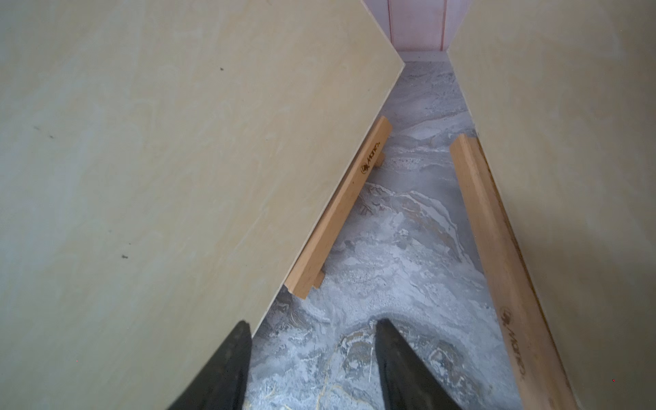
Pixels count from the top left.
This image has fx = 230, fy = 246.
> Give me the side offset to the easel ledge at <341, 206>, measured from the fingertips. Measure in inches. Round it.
1 inch right to line up with the easel ledge at <341, 206>.
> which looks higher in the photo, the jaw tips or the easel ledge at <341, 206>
In the photo, the easel ledge at <341, 206> appears higher than the jaw tips.
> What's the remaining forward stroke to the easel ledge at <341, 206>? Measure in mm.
142 millimetres or so.
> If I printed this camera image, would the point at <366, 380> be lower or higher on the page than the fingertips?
The point at <366, 380> is lower in the camera image.
